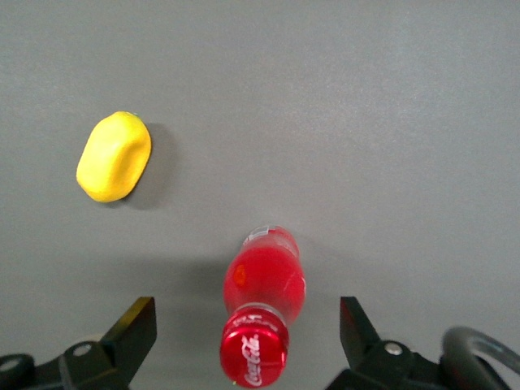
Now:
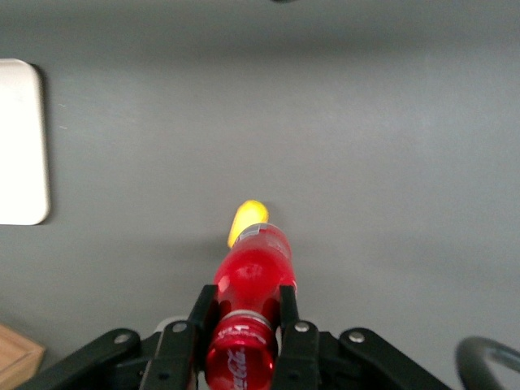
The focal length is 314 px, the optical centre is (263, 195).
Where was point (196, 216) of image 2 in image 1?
[41, 134]
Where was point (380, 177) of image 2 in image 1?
[334, 93]
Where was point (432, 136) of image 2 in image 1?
[415, 36]
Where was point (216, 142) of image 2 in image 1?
[84, 18]
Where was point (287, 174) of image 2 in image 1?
[190, 77]
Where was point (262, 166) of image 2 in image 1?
[152, 62]
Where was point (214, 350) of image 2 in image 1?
on the gripper
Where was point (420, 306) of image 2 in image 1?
[381, 302]
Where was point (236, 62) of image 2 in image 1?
out of view
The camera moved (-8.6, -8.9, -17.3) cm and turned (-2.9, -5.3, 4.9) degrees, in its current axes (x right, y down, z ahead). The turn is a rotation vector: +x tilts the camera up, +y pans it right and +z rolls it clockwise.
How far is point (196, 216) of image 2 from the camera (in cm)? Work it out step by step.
Match in image 1: (41, 134)
Lens distortion: small
With the camera's turn undone = (41, 134) rotated by (2.9, 5.3, -4.9) degrees = (75, 139)
Shift in x = 75 - 196 = -121 px
Pixels from centre = 75 - 263 = -188 px
Depth = (focal length · move right - pixels from centre · move ahead) / shift = (314 · (-8.6) - (-188) · (-17.3)) / (-121) = (-2700.4 - 3252.4) / (-121) = -5952.8 / (-121) = 49.2 cm
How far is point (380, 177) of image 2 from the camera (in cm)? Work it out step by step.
Match in image 1: (334, 93)
Lens distortion: small
With the camera's turn undone = (334, 93) rotated by (2.9, 5.3, -4.9) degrees = (357, 65)
Shift in y = 65 - 177 = -112 px
Pixels from centre = 65 - 195 = -130 px
Depth = (focal length · move down - pixels from centre · move ahead) / shift = (314 · (-8.9) - (-130) · (-17.3)) / (-112) = (-2794.6 - 2249) / (-112) = -5043.6 / (-112) = 45.0 cm
